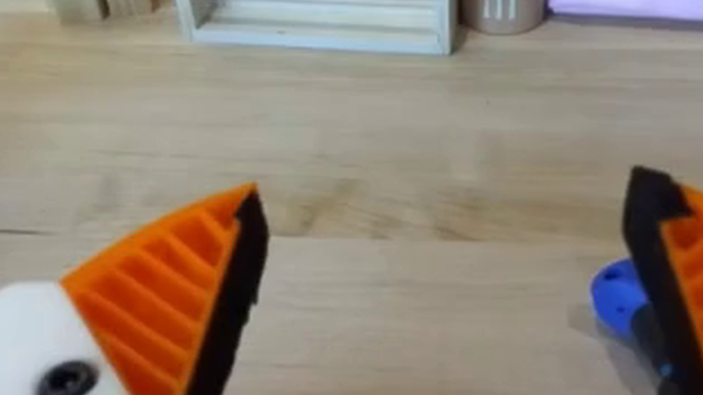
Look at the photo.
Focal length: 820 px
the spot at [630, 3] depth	52.5 cm
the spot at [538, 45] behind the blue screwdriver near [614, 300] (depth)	19.8 cm
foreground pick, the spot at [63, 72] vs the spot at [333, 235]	The spot at [333, 235]
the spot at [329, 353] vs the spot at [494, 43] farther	The spot at [494, 43]
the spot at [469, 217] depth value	41.3 cm
